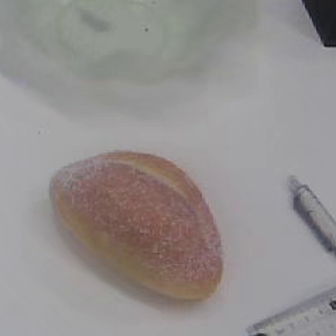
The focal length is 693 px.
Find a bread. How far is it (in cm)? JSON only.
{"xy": [139, 219], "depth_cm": 37.2}
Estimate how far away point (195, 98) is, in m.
0.521
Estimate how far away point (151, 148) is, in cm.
48.5
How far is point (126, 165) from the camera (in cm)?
39.4
